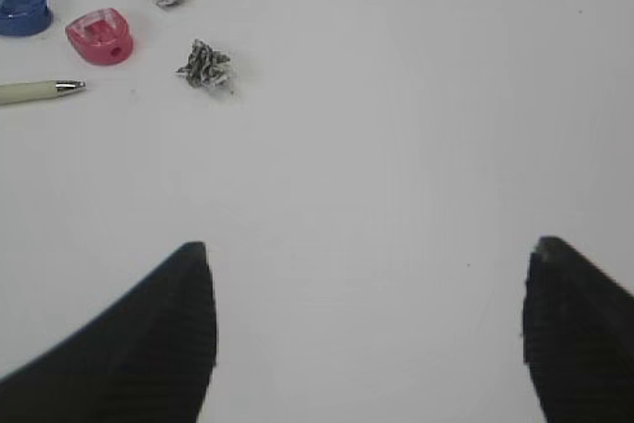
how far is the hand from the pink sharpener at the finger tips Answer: 15 inches
